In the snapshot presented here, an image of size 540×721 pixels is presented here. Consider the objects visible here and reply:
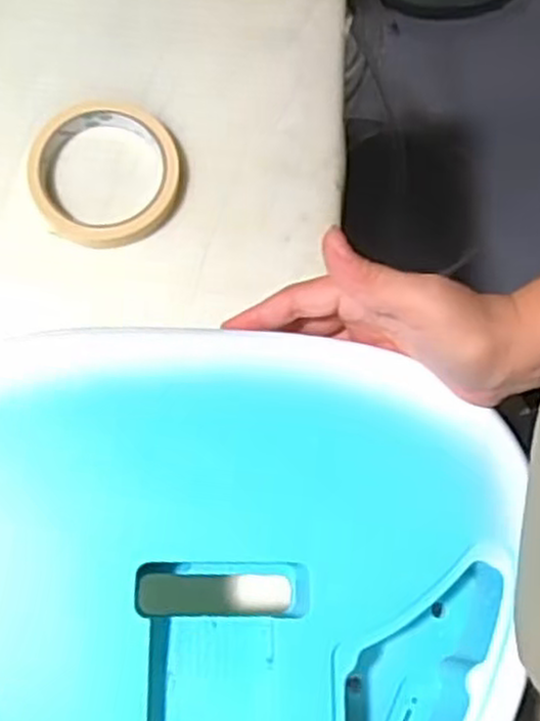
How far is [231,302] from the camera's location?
1.602ft

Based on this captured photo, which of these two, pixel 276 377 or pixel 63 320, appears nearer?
pixel 276 377

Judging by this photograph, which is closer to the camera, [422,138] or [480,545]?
[480,545]

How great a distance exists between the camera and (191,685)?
13.72 inches

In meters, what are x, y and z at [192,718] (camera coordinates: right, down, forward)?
(-0.035, 0.163, 0.345)

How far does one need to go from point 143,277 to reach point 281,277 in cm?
8.8

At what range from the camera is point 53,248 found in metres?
0.496

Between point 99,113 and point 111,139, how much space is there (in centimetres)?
1.8

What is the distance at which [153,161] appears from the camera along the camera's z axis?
0.500 meters

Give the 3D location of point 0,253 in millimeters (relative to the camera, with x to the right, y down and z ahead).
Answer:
(-173, -68, 492)

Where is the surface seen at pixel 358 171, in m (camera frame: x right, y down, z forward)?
(0.143, -0.306, 1.273)

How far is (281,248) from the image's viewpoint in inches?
19.59

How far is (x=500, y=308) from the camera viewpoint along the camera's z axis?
0.350 metres

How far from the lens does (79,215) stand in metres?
0.492

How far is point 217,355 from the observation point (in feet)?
1.219

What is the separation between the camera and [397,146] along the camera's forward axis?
51.63 inches

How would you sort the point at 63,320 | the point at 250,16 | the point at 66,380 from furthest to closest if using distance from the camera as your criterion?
1. the point at 250,16
2. the point at 63,320
3. the point at 66,380

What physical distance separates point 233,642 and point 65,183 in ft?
1.002

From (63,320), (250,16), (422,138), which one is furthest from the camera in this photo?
(422,138)

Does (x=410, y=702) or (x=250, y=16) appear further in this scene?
(x=250, y=16)

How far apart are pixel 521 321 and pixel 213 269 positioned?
20.8 cm

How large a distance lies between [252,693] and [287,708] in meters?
0.017

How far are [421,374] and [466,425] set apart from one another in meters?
0.033
